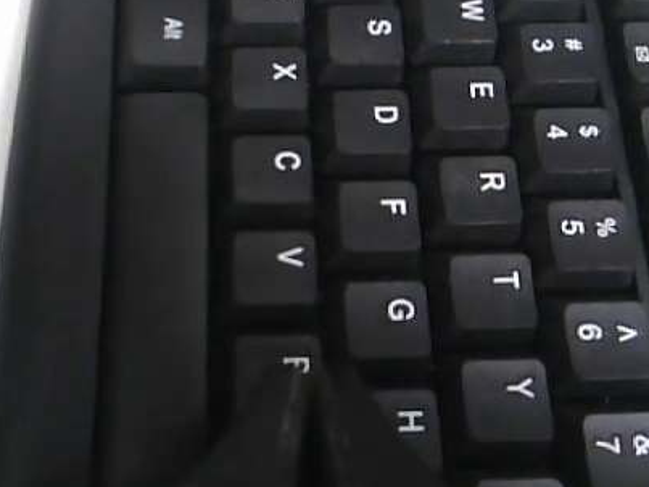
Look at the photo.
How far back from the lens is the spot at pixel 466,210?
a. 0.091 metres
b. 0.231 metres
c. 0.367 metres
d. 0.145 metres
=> d
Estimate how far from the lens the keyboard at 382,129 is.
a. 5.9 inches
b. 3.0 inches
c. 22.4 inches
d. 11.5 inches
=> a
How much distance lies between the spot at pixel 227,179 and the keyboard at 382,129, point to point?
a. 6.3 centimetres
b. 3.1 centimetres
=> b
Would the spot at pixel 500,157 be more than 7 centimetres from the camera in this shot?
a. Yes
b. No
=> a
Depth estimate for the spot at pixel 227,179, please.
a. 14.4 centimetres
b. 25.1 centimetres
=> a
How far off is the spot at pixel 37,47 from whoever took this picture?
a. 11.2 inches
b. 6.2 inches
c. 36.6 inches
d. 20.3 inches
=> b
